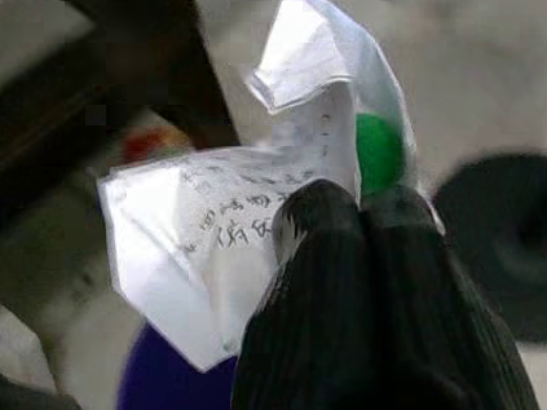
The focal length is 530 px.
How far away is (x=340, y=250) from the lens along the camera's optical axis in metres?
0.07

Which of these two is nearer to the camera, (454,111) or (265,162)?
(265,162)

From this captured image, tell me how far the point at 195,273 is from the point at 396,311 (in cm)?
7.1

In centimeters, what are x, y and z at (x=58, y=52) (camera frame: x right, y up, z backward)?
(-15.9, 11.3, -39.3)

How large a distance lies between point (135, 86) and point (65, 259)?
1.638ft

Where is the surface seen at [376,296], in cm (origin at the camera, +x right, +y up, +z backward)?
(1.3, -1.2, -6.7)

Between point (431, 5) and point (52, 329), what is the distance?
2.656 ft

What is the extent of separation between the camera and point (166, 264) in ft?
0.41

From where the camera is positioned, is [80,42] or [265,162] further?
[80,42]

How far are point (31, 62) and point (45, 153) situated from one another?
6.9 centimetres

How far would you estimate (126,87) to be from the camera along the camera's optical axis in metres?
0.40

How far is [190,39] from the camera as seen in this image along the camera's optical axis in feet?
1.38

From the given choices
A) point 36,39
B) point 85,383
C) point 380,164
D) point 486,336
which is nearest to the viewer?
point 486,336

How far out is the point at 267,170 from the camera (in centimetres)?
13.4

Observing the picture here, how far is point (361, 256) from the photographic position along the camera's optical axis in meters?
0.07

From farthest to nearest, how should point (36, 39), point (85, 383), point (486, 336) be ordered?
point (85, 383) > point (36, 39) > point (486, 336)

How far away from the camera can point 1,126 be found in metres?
0.37

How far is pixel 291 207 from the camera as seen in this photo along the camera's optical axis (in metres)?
0.09

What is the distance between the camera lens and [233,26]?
95.1 cm

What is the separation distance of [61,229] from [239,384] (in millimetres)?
852

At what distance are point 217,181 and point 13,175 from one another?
0.981 feet

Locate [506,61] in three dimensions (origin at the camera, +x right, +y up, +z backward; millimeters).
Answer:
(389, 240, -837)

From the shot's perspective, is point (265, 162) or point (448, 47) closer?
point (265, 162)
